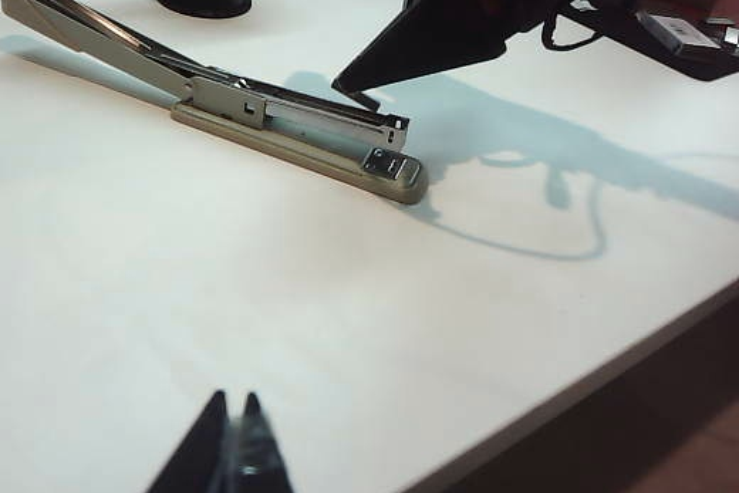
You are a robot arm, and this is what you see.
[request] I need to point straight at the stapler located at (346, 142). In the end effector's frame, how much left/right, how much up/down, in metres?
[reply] right by 0.037 metres, then down by 0.102 metres
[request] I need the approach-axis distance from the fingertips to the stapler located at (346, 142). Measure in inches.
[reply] approx. 11.1 inches
